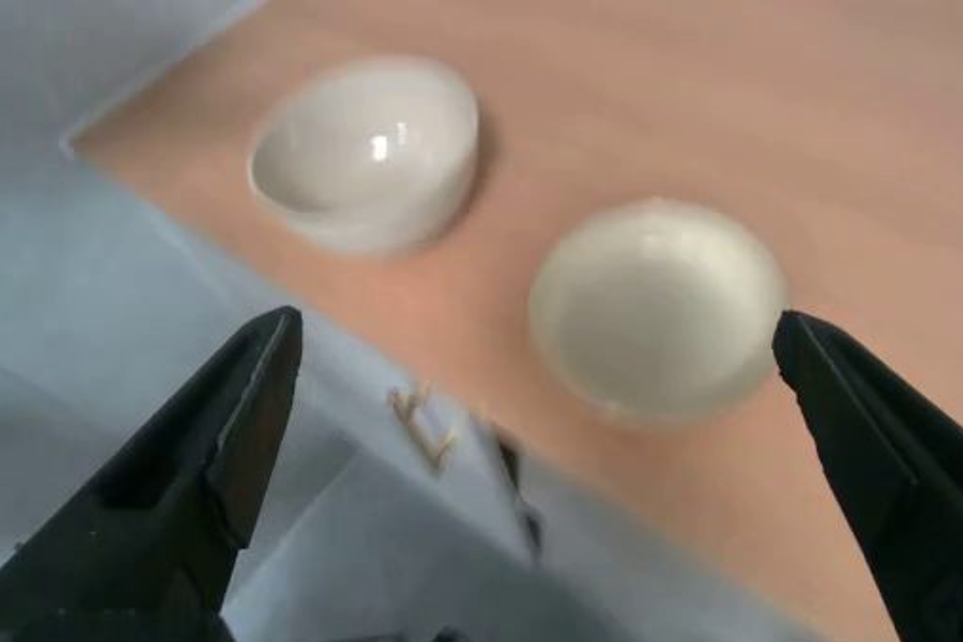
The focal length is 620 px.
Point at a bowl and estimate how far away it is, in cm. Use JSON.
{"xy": [367, 145], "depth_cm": 46.2}
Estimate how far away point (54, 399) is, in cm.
69.4
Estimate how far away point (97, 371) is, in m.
0.72
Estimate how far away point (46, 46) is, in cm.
54.2
